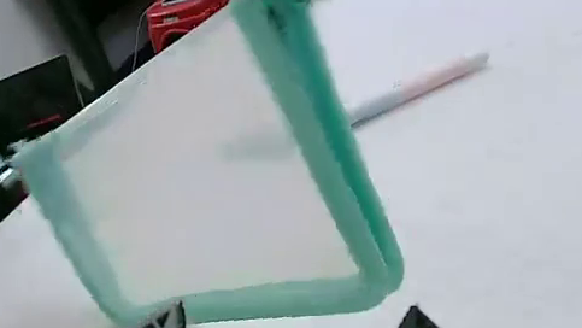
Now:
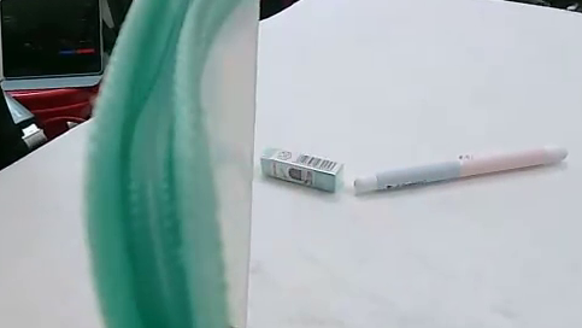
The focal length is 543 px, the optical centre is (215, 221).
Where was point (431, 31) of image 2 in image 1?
out of view
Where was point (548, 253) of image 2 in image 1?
[485, 141]
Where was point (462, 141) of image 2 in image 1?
[395, 74]
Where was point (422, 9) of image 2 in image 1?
out of view
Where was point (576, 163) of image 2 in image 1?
[498, 61]
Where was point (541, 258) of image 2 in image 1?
[479, 147]
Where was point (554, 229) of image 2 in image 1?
[487, 120]
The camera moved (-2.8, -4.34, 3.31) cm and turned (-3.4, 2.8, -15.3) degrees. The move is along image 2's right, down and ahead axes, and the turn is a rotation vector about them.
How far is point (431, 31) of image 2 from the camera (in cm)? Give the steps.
In image 1: out of view, so can't triangulate
Depth by eye ≈ 50.9 cm
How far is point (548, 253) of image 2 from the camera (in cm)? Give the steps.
In image 1: (485, 141)
Lens distortion: small
With the camera's turn undone = (485, 141) rotated by (3.4, -2.8, 15.3) degrees = (470, 180)
Shift in x = 470 - 548 = -78 px
Pixels from centre = 470 - 215 = 255 px
Depth = (focal length · move right - pixels from centre · move ahead) / shift = (543 · (-2.8) - 255 · 3.31) / (-78) = (-1520.4 - 844.05) / (-78) = -2364.45 / (-78) = 30.3 cm
